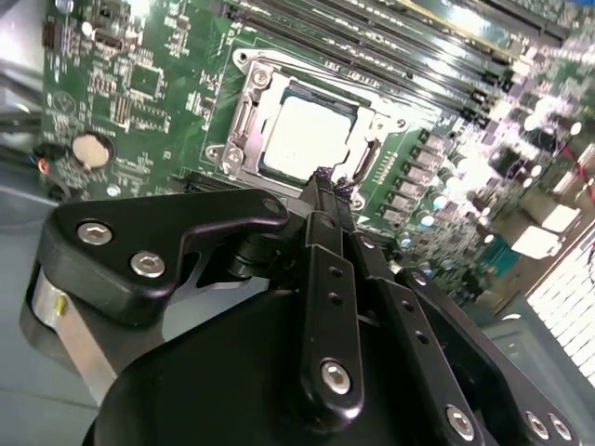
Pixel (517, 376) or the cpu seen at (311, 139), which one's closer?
pixel (517, 376)
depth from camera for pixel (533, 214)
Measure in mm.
220 mm
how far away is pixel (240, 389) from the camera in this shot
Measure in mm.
61 mm
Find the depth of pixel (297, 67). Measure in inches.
7.5 in
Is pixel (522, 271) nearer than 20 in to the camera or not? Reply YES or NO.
YES
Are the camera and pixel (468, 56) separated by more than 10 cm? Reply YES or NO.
YES
